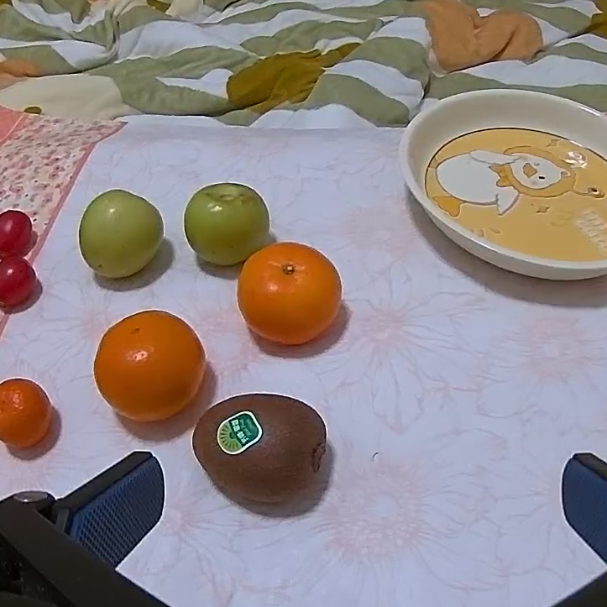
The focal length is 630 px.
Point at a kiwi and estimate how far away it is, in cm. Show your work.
Position in the image: (258, 443)
Endpoints: (192, 436), (323, 458)
Size in pixels = sqrt((323 - 192)**2 + (458 - 436)**2) = 133 px
Actual size ~ 6.2 cm
Depth = focal length * actual size / size in pixels = 630 * 6.2 / 133 = 29.4 cm
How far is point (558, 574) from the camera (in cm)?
26.3
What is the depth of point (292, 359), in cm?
34.5
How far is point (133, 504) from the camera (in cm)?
11.4
